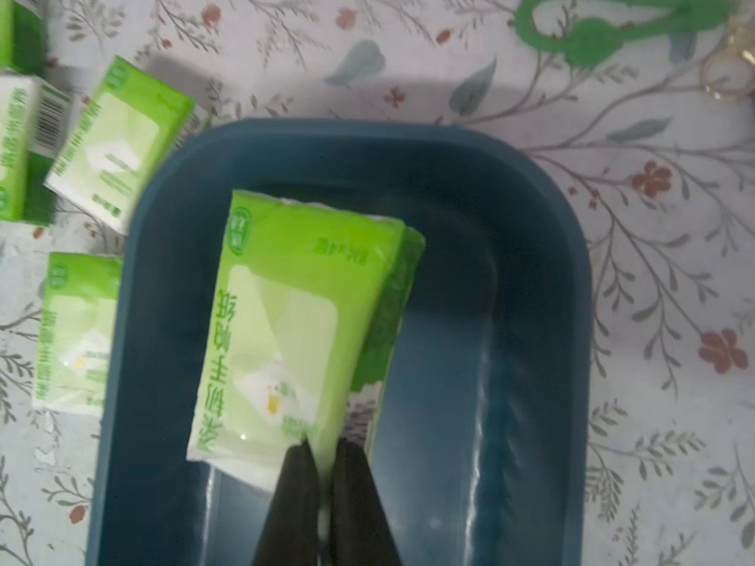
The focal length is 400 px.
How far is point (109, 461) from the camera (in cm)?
14.5
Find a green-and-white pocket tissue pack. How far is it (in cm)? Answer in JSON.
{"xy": [315, 273], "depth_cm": 10.8}
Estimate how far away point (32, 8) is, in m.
0.236
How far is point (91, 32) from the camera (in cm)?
24.2
